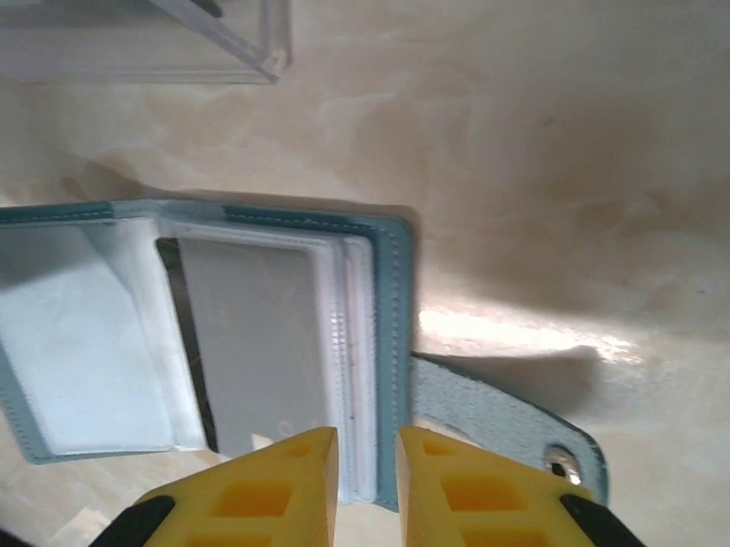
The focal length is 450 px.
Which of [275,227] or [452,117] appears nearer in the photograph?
[452,117]

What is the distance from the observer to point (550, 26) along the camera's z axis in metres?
0.087

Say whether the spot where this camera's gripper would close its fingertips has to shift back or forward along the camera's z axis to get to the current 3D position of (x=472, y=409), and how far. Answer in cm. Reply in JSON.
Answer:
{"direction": "forward", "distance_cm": 3.3}

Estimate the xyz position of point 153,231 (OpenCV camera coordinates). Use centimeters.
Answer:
(-6.5, -1.4, 13.6)

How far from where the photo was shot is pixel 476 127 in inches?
3.94

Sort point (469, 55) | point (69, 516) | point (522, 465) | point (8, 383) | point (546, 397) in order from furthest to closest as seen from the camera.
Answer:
1. point (69, 516)
2. point (8, 383)
3. point (546, 397)
4. point (469, 55)
5. point (522, 465)

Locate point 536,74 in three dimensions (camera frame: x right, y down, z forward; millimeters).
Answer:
(35, -42, 92)

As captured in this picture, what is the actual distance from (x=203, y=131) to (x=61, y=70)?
0.184 ft

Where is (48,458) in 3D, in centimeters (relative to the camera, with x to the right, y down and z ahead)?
(-12.7, 7.2, 17.7)

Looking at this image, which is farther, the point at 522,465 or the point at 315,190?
the point at 315,190

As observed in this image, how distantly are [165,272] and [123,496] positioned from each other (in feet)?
0.575

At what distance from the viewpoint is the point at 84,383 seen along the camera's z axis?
0.165 meters

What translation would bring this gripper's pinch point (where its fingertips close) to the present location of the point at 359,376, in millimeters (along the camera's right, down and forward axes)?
(-2, -7, 37)

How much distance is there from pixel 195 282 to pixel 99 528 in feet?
0.773

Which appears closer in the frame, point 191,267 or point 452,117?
point 452,117

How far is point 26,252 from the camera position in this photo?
14.1 cm

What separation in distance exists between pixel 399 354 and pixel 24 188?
0.159 meters

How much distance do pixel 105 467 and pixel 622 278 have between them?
0.862 feet

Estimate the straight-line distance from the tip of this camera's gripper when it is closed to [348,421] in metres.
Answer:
0.046

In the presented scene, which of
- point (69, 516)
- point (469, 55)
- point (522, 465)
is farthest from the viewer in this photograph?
point (69, 516)

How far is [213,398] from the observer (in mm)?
157

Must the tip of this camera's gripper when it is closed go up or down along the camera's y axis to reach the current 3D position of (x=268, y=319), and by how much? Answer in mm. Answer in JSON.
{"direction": "up", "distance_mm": 23}

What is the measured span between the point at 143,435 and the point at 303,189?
0.124 metres

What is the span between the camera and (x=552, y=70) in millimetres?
90

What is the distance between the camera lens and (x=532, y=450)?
4.70 inches

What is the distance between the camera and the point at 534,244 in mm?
105

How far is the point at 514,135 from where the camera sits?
0.098 metres
